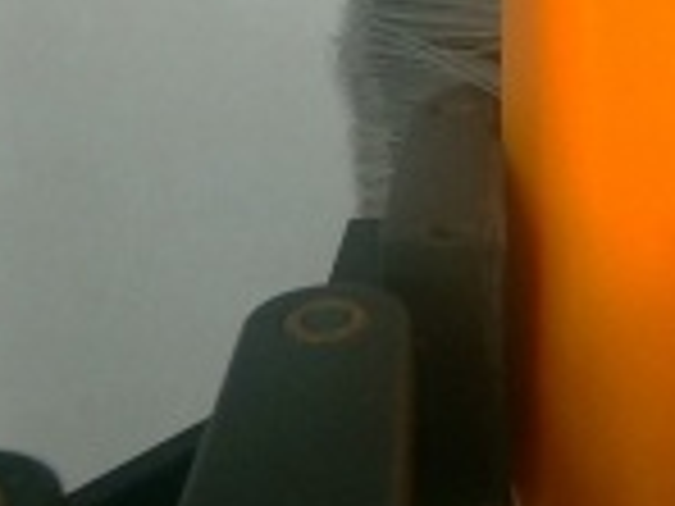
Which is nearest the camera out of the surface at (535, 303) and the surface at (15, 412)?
the surface at (535, 303)
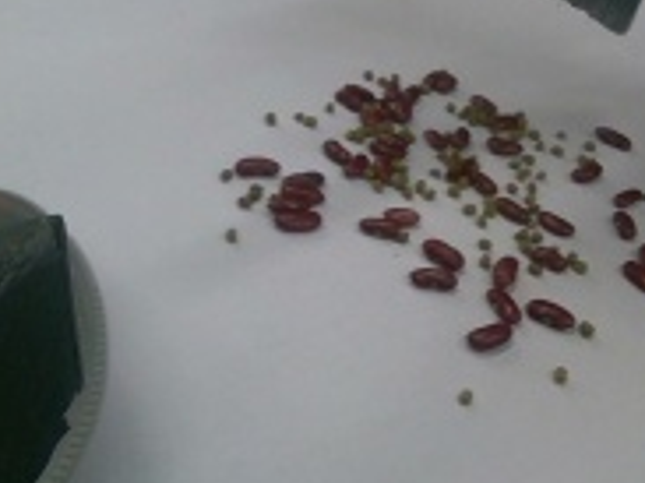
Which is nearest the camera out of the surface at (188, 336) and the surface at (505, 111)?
the surface at (188, 336)
